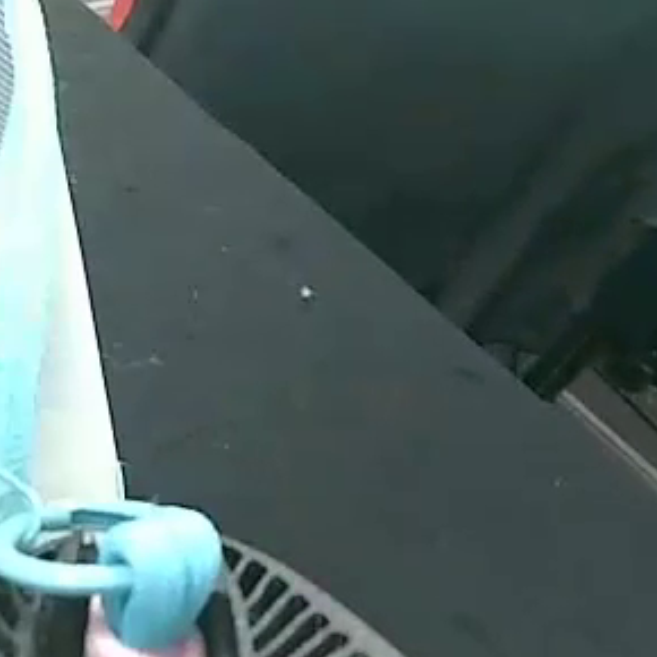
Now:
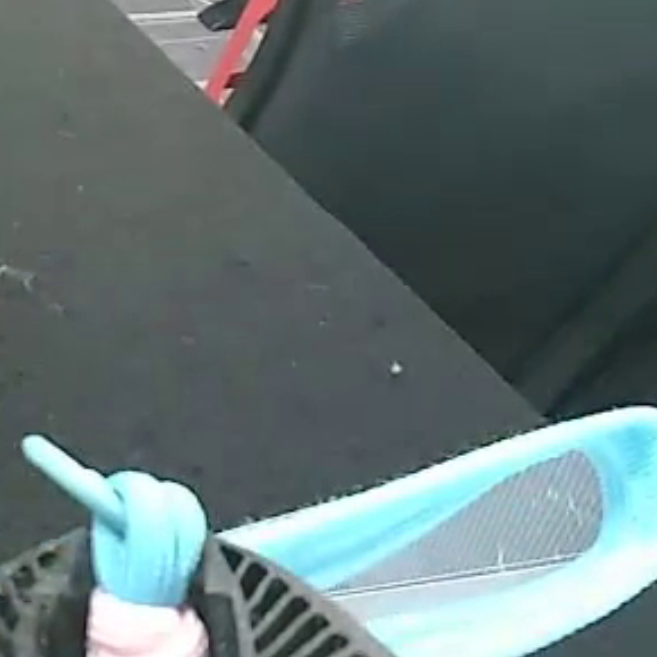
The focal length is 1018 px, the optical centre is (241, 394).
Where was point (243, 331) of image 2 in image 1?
[139, 264]
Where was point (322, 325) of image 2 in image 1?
[225, 251]
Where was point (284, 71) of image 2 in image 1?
out of view
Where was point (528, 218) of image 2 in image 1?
[444, 121]
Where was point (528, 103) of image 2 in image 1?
out of view
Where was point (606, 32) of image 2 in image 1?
out of view
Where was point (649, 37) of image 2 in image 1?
out of view
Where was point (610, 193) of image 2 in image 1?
[526, 90]
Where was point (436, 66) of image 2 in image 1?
out of view
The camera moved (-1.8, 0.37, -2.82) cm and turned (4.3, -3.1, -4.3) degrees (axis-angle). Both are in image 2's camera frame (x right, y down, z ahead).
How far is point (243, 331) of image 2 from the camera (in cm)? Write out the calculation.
In image 1: (139, 264)
Lens distortion: small
Corrected for the turn = (139, 264) rotated by (-4.3, 3.1, 4.3) degrees = (202, 336)
Parallax in x = 202 - 243 = -41 px
Pixels from centre = 202 - 241 = -39 px
Depth = (focal length * move right - pixels from centre * move ahead) / parallax = (1018 * (-1.8) - (-39) * (-2.82)) / (-41) = (-1832.4 - 109.98) / (-41) = -1942.38 / (-41) = 47.4 cm
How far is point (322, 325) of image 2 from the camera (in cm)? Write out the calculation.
In image 1: (225, 251)
Lens distortion: small
Corrected for the turn = (225, 251) rotated by (-4.3, 3.1, 4.3) degrees = (288, 329)
Parallax in x = 288 - 322 = -34 px
Pixels from centre = 288 - 241 = 47 px
Depth = (focal length * move right - pixels from centre * move ahead) / parallax = (1018 * (-1.8) - 47 * (-2.82)) / (-34) = (-1832.4 - (-132.54)) / (-34) = -1699.86 / (-34) = 50.0 cm
